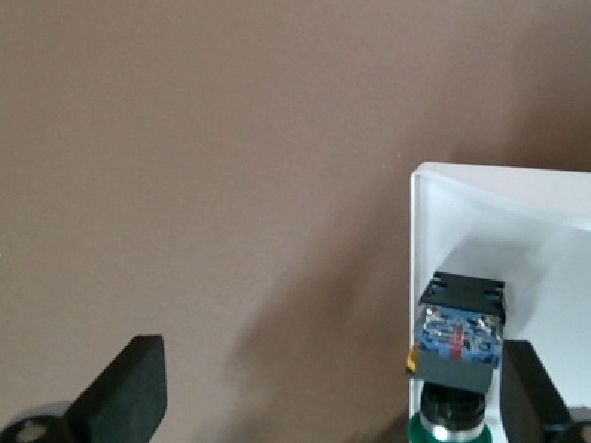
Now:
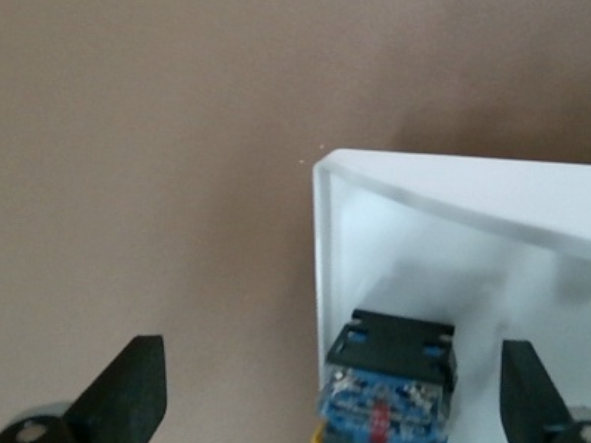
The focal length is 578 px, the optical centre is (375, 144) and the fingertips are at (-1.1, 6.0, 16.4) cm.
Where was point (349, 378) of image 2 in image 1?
[436, 313]
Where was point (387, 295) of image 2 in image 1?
[459, 260]
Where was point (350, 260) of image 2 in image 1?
[434, 239]
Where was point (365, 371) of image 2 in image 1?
[447, 308]
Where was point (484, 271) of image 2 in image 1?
[529, 243]
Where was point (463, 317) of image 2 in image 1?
[511, 276]
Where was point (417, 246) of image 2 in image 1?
[481, 227]
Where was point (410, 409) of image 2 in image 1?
[477, 333]
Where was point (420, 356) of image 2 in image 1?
[483, 299]
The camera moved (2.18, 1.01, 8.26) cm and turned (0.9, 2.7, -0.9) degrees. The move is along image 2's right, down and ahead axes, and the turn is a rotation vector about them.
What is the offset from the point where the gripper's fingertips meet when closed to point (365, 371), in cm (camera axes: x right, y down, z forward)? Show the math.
In image 1: (447, 308)
Lens distortion: small
Without the rotation = (447, 308) rotated by (-0.9, -2.7, 0.9) degrees = (417, 318)
Parallax in y = 318 − 371 = -53 px
Pixels from centre = 318 − 144 = 174 px
Depth = (focal length × move down − pixels from centre × move ahead) ÷ parallax = (578 × 1.01 − 174 × 8.26) ÷ (-53) = (583.78 − 1437.24) ÷ (-53) = -853.46 ÷ (-53) = 16.1 cm
Right of the camera = (x − centre x) × depth ÷ focal length = (365 − 375) × 16.1 ÷ 578 = -0.3 cm
Down from the camera = (y − centre y) × depth ÷ focal length = (371 − 144) × 16.1 ÷ 578 = 6.3 cm
From the fingertips = (right, down, depth) − fingertips = (-0.3, 6.3, 16.1) − (-1.1, 6.0, 16.4) = (0.8, 0.3, -0.3) cm
Between the fingers? yes
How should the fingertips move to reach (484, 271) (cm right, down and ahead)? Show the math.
In image 1: (529, 243)
Lens distortion: small, but the parallax is too slight for a reliable depth
Estimated depth ≈ 16.5 cm
Right of the camera = (x − centre x) × depth ÷ focal length = (484 − 375) × 16.5 ÷ 578 = 3.1 cm
Down from the camera = (y − centre y) × depth ÷ focal length = (271 − 144) × 16.5 ÷ 578 = 3.6 cm
From the fingertips = (right, down, depth) − fingertips = (3.1, 3.6, 16.5) − (-1.1, 6.0, 16.4) = (4.2, -2.4, 0.1) cm
Between the fingers? no
